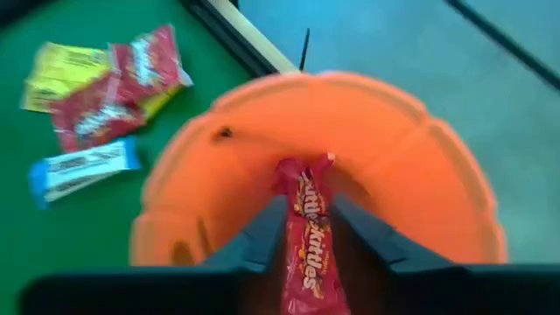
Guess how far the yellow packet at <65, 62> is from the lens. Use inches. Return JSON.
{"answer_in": 11.9}
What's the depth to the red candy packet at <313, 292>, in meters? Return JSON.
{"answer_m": 0.225}
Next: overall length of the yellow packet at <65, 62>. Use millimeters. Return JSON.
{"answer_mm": 80}
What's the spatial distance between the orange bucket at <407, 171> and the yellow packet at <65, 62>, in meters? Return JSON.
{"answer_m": 0.356}
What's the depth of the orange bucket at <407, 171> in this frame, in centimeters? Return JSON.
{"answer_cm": 19.3}
